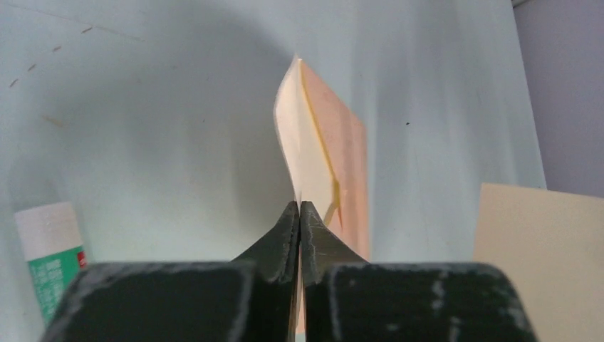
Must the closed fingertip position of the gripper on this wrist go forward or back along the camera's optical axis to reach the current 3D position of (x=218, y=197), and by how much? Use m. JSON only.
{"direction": "forward", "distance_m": 0.046}

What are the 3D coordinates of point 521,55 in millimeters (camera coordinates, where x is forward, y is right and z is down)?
(667, 478, -254)

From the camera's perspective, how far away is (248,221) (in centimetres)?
20.5

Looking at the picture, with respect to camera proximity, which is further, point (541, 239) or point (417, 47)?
point (417, 47)

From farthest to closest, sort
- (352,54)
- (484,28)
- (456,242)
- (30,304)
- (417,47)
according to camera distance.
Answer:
1. (484,28)
2. (417,47)
3. (456,242)
4. (352,54)
5. (30,304)

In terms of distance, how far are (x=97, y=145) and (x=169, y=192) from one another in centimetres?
4.4

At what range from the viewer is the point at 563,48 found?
656 millimetres

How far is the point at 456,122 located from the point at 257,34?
0.307 m

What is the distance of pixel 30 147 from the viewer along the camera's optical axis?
144 mm

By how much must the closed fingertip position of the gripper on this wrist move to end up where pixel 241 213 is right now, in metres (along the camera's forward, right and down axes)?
(0.054, -0.040, 0.009)

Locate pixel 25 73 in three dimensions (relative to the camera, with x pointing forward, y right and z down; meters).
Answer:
(0.148, -0.136, -0.048)

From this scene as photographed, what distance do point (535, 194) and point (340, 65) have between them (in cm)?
18.9

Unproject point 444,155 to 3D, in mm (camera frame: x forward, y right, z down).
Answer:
(381, 174, -20)

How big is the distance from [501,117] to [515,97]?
10.7 cm

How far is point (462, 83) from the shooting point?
17.77 inches

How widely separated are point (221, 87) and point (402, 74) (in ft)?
0.752

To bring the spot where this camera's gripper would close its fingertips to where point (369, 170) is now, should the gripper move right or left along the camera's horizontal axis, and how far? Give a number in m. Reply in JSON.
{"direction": "right", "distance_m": 0.063}

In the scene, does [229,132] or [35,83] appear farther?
[229,132]

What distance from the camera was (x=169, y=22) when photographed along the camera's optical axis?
196mm

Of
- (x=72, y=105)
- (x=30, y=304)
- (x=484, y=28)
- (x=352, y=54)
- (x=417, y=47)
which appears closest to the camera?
(x=30, y=304)

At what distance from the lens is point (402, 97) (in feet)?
1.137

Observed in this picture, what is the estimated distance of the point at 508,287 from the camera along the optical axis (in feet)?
0.107

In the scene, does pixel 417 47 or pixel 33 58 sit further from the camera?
pixel 417 47

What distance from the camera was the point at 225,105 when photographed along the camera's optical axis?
21.0 centimetres

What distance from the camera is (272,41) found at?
245mm

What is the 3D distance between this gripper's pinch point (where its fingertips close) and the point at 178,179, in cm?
8.2

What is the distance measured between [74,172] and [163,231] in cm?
5.3
